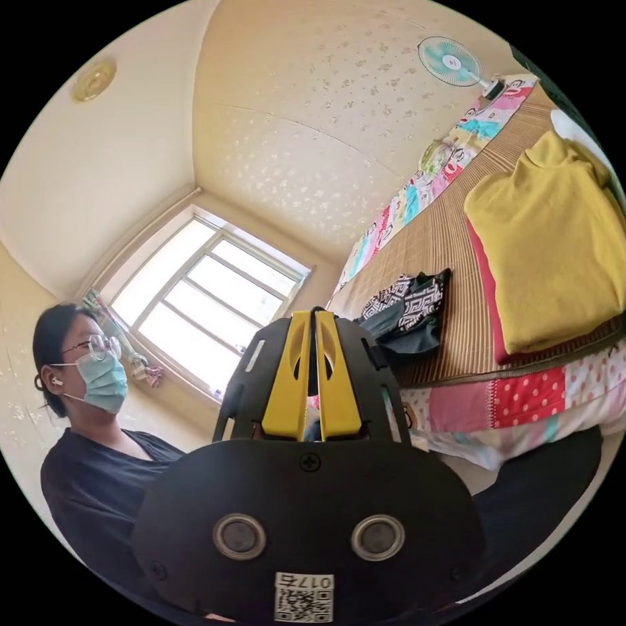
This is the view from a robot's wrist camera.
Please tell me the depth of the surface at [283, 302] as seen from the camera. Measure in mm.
2349 mm
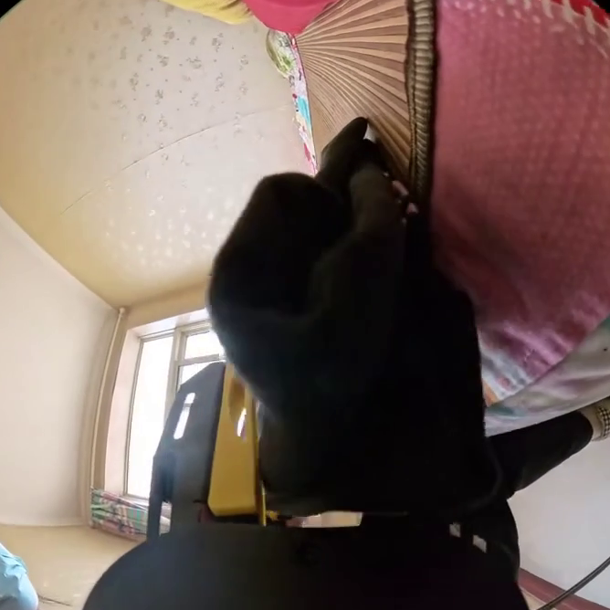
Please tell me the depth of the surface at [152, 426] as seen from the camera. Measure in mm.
2084 mm
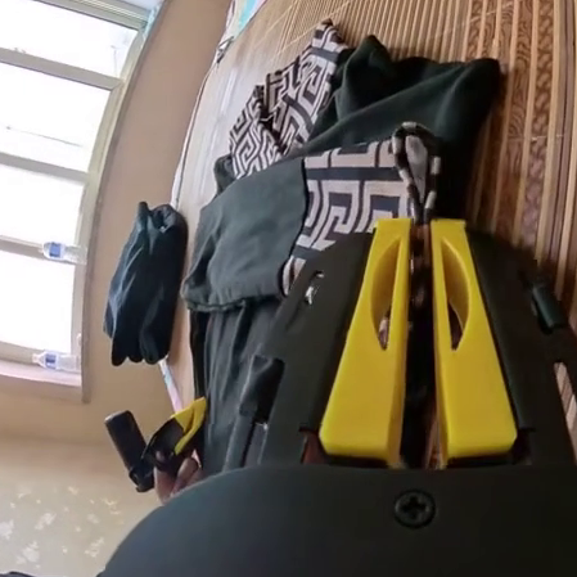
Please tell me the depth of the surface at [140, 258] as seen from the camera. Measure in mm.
883 mm
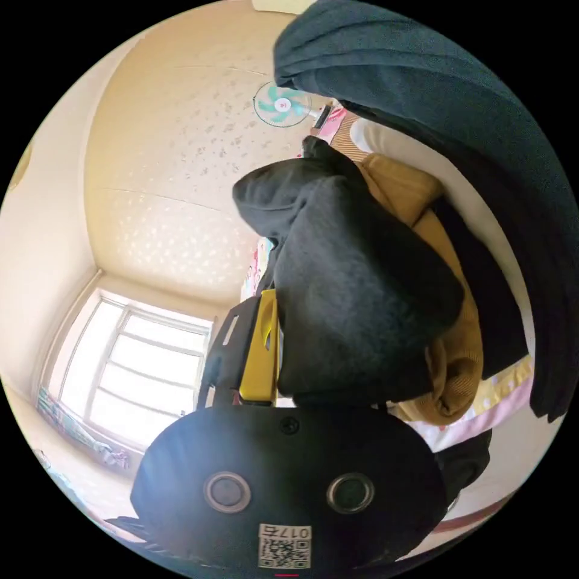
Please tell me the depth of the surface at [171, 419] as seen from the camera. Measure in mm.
1343 mm
